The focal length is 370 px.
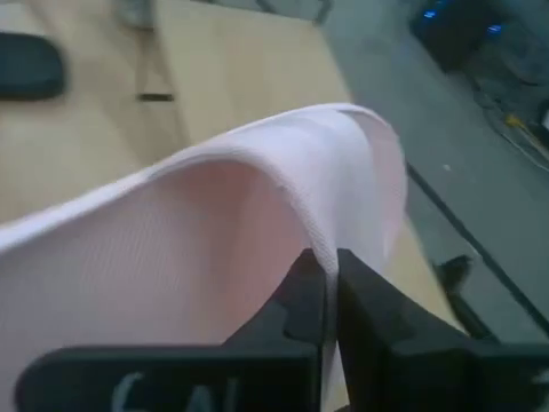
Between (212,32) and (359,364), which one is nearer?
(359,364)

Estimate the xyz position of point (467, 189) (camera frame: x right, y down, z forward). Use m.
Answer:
(1.135, -0.098, 2.106)

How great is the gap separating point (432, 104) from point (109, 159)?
93.95 inches

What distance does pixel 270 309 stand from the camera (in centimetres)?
6.7

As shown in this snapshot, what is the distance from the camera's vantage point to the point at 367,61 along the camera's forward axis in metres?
2.35

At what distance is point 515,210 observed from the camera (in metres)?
2.19

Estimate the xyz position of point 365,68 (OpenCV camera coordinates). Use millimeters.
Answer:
(578, -872, 2310)

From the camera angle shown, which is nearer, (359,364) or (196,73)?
(359,364)

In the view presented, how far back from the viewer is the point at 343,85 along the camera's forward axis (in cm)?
43.3

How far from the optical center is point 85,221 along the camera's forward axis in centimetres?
12.8

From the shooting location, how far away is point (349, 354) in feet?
0.27

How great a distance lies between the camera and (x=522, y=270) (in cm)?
195.0

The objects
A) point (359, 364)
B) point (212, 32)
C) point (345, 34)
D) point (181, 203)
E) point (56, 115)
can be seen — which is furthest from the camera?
point (345, 34)

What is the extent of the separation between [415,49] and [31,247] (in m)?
2.99

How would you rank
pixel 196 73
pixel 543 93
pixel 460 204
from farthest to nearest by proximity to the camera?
pixel 543 93 → pixel 460 204 → pixel 196 73

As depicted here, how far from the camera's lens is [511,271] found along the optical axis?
1.92 metres

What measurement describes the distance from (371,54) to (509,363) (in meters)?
2.65

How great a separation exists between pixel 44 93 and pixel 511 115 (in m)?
3.10

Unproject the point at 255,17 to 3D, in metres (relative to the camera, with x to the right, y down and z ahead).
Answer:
(-0.021, -0.218, 0.430)

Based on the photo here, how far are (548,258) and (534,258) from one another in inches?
4.95

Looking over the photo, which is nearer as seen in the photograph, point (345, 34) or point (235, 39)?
point (235, 39)

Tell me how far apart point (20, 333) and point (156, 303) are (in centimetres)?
4.3

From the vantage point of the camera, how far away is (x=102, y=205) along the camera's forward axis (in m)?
0.13
